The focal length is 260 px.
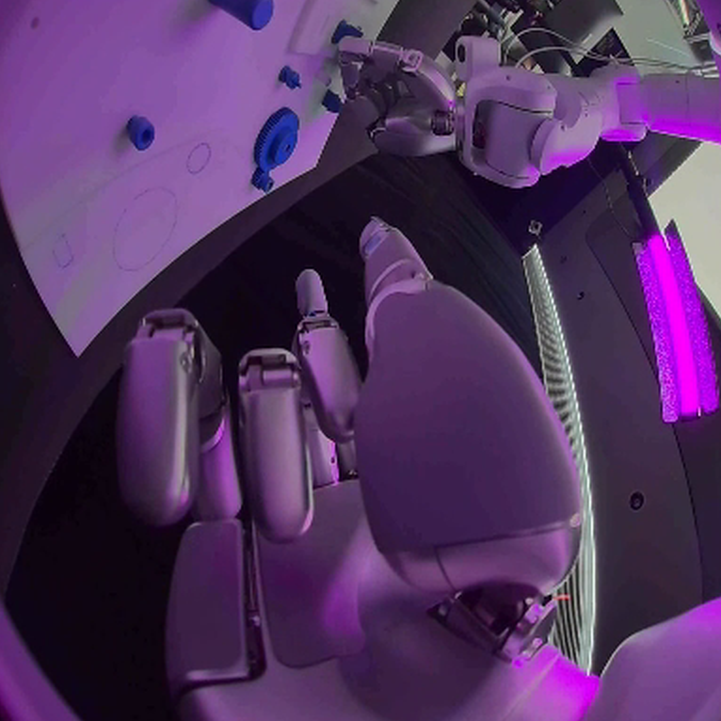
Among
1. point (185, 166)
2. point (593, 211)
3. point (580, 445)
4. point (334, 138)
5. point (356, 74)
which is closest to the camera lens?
point (185, 166)

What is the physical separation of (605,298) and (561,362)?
1.659 feet

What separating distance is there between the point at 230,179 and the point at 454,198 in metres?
2.183

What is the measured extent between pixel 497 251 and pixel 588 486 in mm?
1765

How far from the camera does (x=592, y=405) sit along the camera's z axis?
1123 mm

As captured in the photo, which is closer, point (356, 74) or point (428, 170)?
point (356, 74)

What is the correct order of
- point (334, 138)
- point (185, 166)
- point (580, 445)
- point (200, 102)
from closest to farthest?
point (200, 102), point (185, 166), point (334, 138), point (580, 445)

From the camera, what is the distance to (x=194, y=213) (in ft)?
0.646

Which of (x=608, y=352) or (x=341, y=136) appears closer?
(x=341, y=136)

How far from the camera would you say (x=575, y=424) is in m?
1.192

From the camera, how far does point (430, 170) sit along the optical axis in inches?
72.97

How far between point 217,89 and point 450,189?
2319 mm

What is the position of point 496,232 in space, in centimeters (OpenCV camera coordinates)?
(136.7, -102.4, 219.0)

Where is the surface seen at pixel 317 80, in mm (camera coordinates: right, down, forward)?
(-54, -247, 210)

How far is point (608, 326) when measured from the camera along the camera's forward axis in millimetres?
1162

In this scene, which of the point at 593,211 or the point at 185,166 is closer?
the point at 185,166

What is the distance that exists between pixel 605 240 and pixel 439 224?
1.457m

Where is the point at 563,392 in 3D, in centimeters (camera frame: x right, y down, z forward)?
(135.5, 20.5, 136.4)

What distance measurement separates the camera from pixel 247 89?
147mm

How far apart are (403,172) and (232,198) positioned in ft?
5.576

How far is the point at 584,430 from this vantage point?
1114 mm

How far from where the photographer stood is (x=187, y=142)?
0.135m

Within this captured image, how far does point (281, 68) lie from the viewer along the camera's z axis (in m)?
0.159
